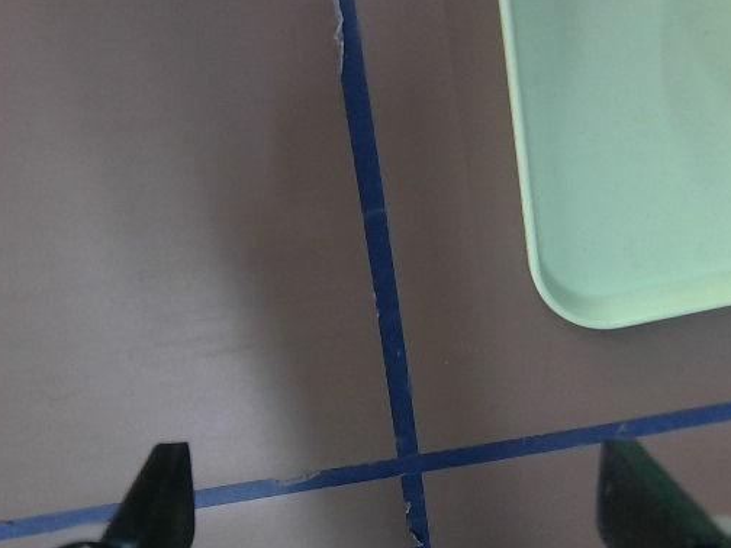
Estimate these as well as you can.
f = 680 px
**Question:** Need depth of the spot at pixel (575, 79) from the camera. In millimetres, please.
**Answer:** 269

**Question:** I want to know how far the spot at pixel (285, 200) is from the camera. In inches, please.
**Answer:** 10.8

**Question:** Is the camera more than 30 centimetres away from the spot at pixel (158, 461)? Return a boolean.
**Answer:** False

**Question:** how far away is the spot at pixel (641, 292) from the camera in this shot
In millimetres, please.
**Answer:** 295

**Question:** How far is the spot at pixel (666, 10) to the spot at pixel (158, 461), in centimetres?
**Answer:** 24.6

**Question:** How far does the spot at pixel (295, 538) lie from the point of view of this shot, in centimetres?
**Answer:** 32.3

